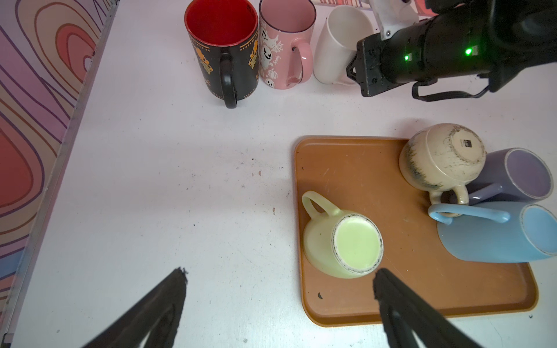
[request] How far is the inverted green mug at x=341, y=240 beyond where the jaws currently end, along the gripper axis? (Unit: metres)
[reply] 0.092
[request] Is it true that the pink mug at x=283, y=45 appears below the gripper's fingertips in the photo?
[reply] no
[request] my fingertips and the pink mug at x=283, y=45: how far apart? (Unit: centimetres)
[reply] 29.9
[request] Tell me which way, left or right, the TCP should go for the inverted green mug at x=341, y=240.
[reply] right
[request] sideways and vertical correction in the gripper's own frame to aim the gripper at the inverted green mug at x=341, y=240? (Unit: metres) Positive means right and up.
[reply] 0.066, -0.068
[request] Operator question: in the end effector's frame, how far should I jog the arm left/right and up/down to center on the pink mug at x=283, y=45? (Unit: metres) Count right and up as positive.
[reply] 0.006, 0.114
